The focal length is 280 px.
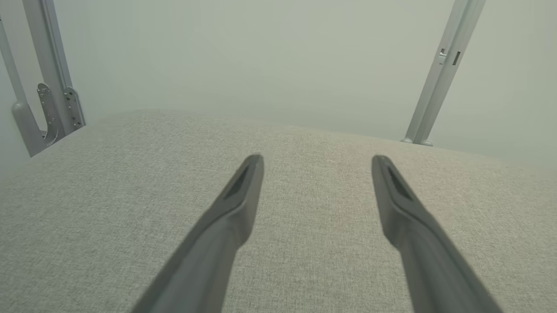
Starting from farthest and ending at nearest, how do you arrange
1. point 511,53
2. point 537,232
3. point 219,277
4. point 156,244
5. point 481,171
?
point 511,53
point 481,171
point 537,232
point 156,244
point 219,277

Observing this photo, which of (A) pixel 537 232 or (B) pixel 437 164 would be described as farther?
(B) pixel 437 164

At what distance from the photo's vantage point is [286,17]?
642 mm

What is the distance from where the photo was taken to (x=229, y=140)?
1.299 feet

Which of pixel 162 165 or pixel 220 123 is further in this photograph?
pixel 220 123

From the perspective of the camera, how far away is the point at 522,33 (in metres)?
0.584

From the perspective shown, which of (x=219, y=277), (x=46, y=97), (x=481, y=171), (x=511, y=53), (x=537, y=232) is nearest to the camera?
(x=219, y=277)

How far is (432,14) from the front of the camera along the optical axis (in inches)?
23.40

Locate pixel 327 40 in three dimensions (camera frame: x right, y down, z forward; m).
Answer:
(0.121, -0.288, 0.656)

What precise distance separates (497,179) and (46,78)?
1.069 m

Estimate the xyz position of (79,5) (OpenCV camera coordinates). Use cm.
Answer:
(-48.7, -37.0, 69.1)

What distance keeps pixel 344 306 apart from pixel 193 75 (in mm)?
693

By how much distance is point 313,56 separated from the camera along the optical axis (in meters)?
0.680

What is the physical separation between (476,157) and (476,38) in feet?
1.192

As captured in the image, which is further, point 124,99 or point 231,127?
point 124,99

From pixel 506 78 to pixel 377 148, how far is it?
530 mm

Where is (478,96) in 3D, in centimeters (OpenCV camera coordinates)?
(54.5, -16.5, 67.6)

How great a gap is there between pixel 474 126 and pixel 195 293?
0.886 metres

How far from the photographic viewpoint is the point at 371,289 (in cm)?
21.6

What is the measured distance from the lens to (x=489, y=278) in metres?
0.226

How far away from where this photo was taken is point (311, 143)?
0.414 meters

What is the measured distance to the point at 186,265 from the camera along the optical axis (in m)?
0.067

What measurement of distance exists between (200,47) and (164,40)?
0.298 feet
